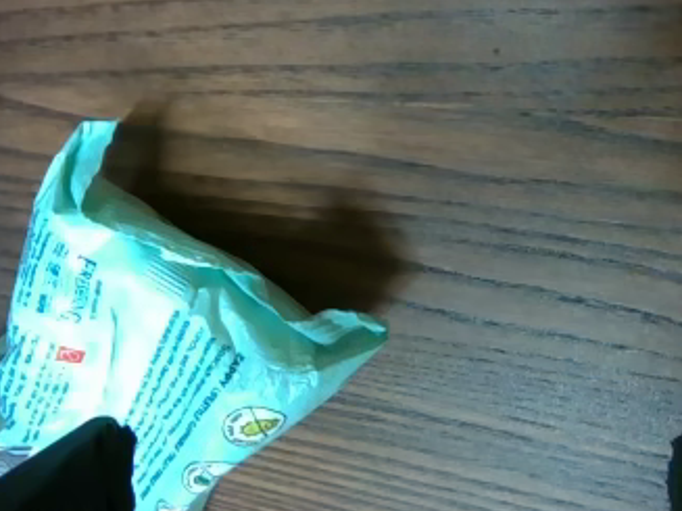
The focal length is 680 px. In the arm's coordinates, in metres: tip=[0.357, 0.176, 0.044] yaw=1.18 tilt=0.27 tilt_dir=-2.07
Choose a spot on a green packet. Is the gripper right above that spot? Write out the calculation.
Green packet: pixel (157, 338)
Going straight down, the gripper lands at: (484, 287)
Gap right in the picture ≈ -0.060 m
Gap up in the picture ≈ -0.005 m
Picture right, in the arm's axes = (cos(yaw), sin(yaw)) = (cos(1.18), sin(1.18)) = (0.381, 0.925)
Picture up, in the arm's axes = (-sin(yaw), cos(yaw)) = (-0.925, 0.381)
Move = gap right × picture right + gap up × picture up = -0.060 × (0.381, 0.925) + (-0.005) × (-0.925, 0.381) = (-0.018, -0.057) m
New position = tip + move = (0.357, 0.176) + (-0.018, -0.057) = (0.339, 0.119) m
Distance to move = √((-0.018)² + (-0.057)²) = 0.060 m
Lined up (within 0.02 m)? 0.060 ≥ 0.02, so no
